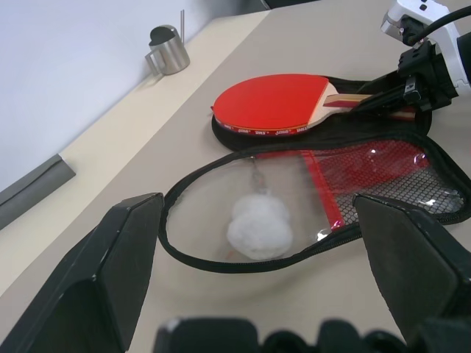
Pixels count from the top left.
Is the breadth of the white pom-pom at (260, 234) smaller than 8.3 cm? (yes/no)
yes
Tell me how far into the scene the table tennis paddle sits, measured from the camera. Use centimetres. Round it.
37
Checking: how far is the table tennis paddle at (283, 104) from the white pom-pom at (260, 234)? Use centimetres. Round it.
20
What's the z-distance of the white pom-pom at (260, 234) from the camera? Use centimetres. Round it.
24
